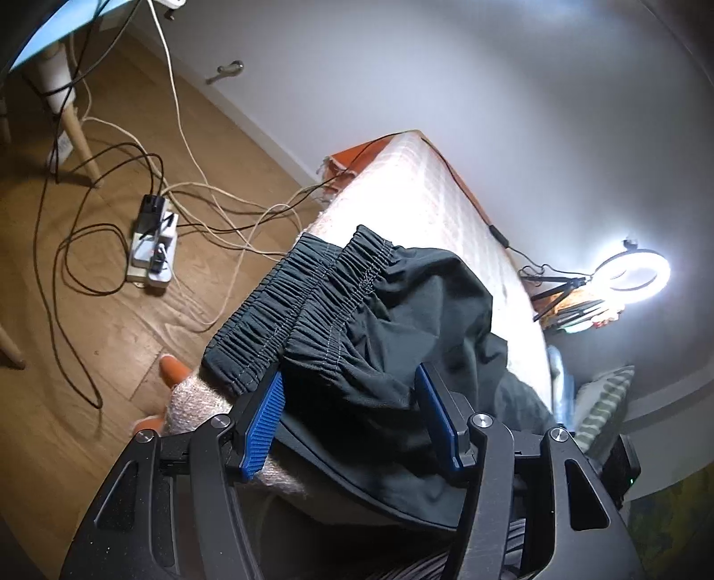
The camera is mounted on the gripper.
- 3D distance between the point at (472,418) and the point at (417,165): 365 mm
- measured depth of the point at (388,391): 115 mm
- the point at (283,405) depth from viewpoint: 108 mm
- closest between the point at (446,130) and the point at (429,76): the point at (429,76)
